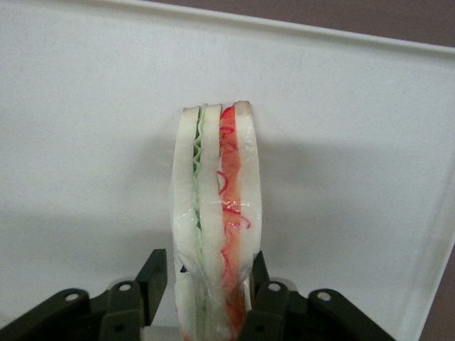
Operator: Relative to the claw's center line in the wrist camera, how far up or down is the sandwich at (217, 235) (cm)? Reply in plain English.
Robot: In the wrist camera image, the vertical offset of the sandwich at (217, 235) from the gripper's pointing line is 2.5 cm up.
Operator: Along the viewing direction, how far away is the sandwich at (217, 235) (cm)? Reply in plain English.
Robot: The camera depth at the sandwich at (217, 235) is 13.9 cm.
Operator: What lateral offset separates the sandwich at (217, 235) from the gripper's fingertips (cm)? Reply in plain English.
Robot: The horizontal offset in the image from the tool tip to the sandwich at (217, 235) is 0.6 cm to the right.
